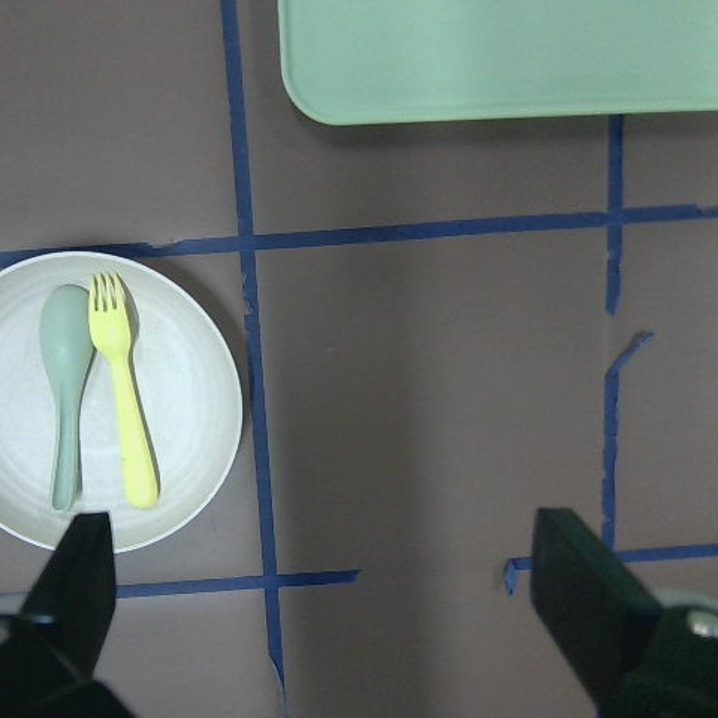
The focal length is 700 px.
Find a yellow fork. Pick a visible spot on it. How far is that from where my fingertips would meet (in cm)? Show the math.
Where the fingertips would meet: pixel (321, 526), depth ≈ 15.9 cm
Yellow fork: pixel (111, 332), depth ≈ 43.4 cm
Forward = object depth - fingertip depth = 43.4 - 15.9 = 27.5 cm
Right of the fingertips ≈ -11.0 cm
Down from the fingertips ≈ -5.3 cm
Straight-line distance = √(forward² + right² + down²) = √(27.5² + (-11.0)² + (-5.3)²) = 30.1 cm
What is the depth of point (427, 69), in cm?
42.6
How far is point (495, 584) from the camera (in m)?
0.49
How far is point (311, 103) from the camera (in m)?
0.43
